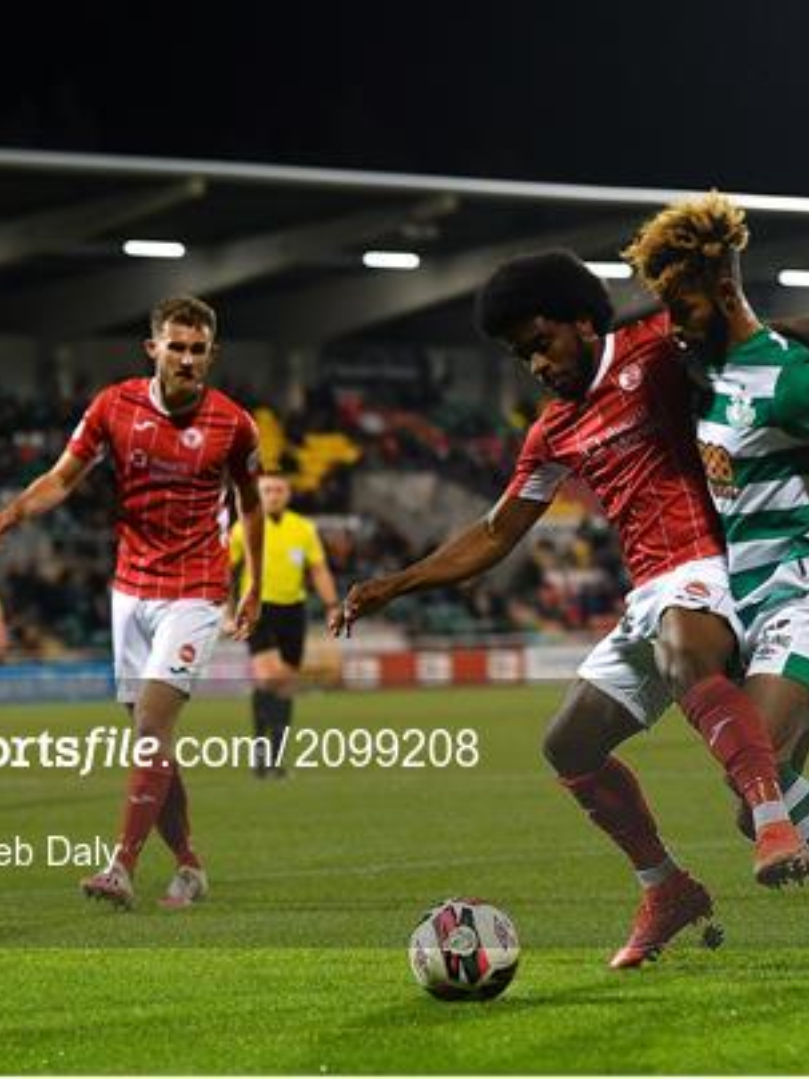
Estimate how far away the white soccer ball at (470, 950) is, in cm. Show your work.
Edge pixels: (406, 950), (521, 950)
Actual size ≈ 33.7 cm
Apparent size = 521 - 406 = 115 px
Focal length ≈ 2520 px
Distance = focal length × actual size / apparent size = 2520 × 33.7 / 115 = 738.5 cm
